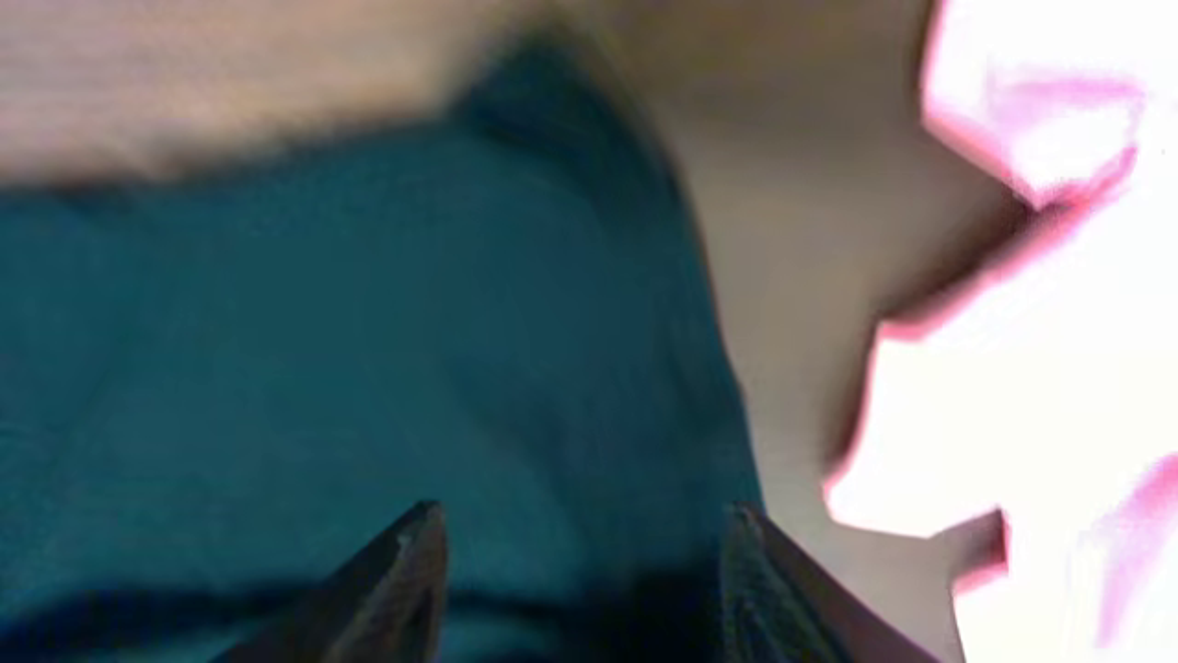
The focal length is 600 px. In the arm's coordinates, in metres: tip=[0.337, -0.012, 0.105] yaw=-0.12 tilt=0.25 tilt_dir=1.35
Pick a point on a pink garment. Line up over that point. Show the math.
Pink garment: at (1020, 415)
Spot straight below the gripper: (576, 369)
Offset right in the picture ≈ 0.146 m
Offset up in the picture ≈ -0.010 m
Picture right, in the arm's axes = (cos(yaw), sin(yaw)) = (cos(-0.12), sin(-0.12)) = (0.993, -0.120)
Picture up, in the arm's axes = (-sin(yaw), cos(yaw)) = (0.120, 0.993)
Move = offset right * picture right + offset up * picture up = 0.146 * (0.993, -0.120) + (-0.010) * (0.120, 0.993) = (0.144, -0.027) m
Target = tip + move = (0.337, -0.012) + (0.144, -0.027) = (0.481, -0.039) m
Distance to move = sqrt(0.144^2 + (-0.027)^2) = 0.147 m
Already lined up (within 0.02 m)? 0.147 >= 0.02, so no
